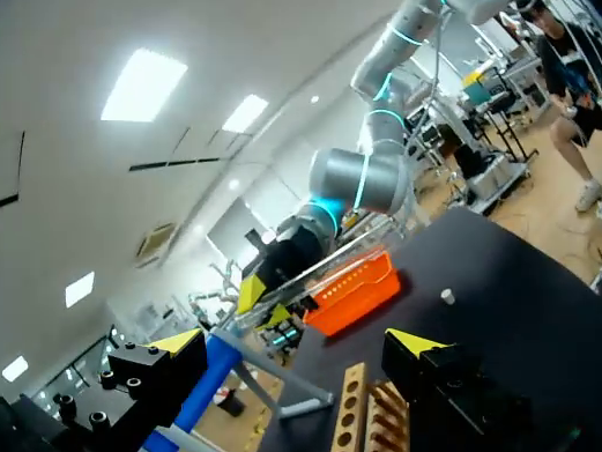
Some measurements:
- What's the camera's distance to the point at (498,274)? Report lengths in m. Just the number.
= 0.335
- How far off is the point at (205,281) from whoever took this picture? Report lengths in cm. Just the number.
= 558.0
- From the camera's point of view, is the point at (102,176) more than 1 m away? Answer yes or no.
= Yes
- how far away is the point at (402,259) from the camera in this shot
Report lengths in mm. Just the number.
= 723
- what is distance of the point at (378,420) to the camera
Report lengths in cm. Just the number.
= 22.2
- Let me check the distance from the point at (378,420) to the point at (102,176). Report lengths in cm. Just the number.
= 254.5
